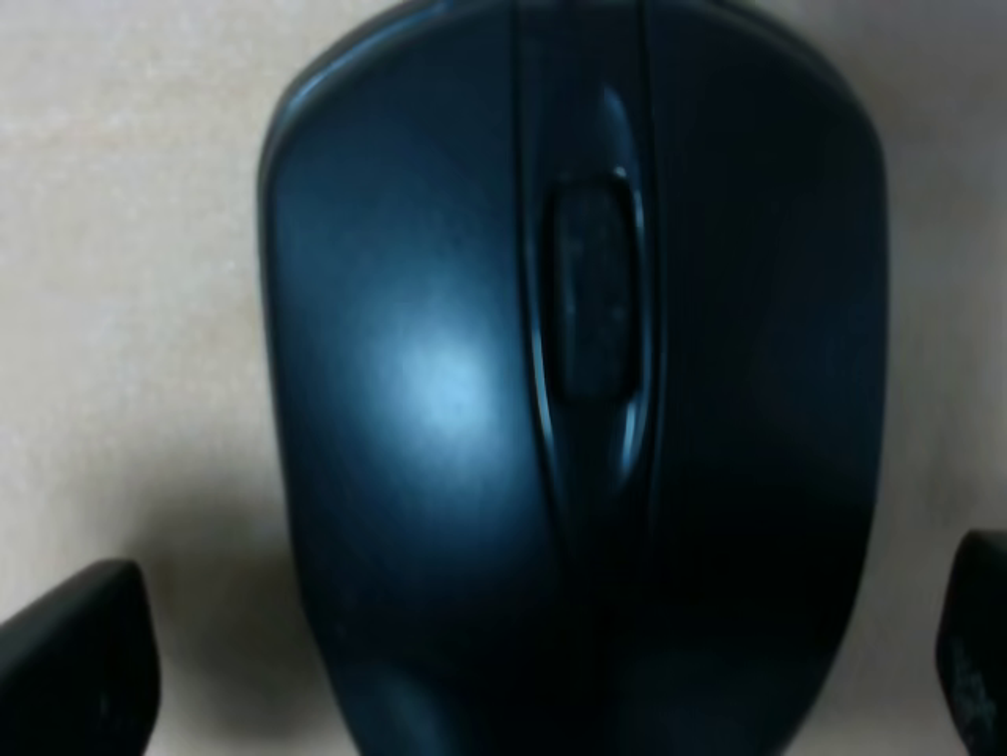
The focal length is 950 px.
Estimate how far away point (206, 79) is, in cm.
9.9
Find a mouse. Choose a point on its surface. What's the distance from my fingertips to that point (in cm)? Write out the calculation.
Where the fingertips would meet: pixel (538, 616), depth ≈ 12.4 cm
Mouse: pixel (575, 237), depth ≈ 8.2 cm
Ahead = object depth - fingertip depth = 8.2 - 12.4 = -4.2 cm
Right of the fingertips ≈ 0.2 cm
Down from the fingertips ≈ -4.3 cm
Total distance = √(ahead² + right² + down²) = √((-4.2)² + 0.2² + (-4.3)²) = 6.0 cm
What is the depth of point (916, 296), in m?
0.118
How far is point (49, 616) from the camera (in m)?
0.096
